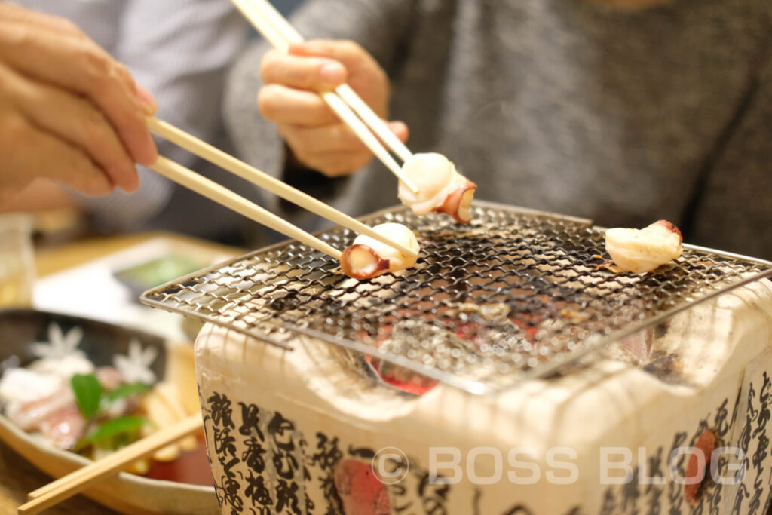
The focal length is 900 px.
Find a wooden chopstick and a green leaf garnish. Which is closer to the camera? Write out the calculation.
Wooden chopstick: pixel (265, 181), depth ≈ 39.9 cm
Green leaf garnish: pixel (111, 430), depth ≈ 52.5 cm
Depths: 39.9 < 52.5
Closer: wooden chopstick
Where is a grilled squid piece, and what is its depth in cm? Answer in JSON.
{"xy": [644, 246], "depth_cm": 39.4}
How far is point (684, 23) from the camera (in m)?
0.724
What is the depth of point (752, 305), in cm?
39.5
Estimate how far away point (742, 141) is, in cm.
72.7
